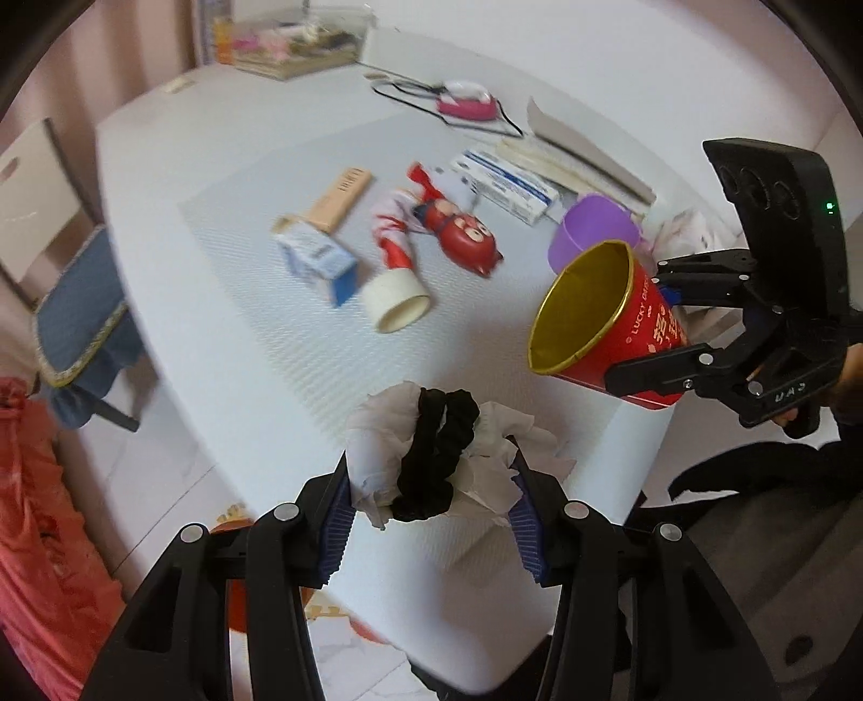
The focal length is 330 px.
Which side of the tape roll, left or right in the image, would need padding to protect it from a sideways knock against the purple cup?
Right
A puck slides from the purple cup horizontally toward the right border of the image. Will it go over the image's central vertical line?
No
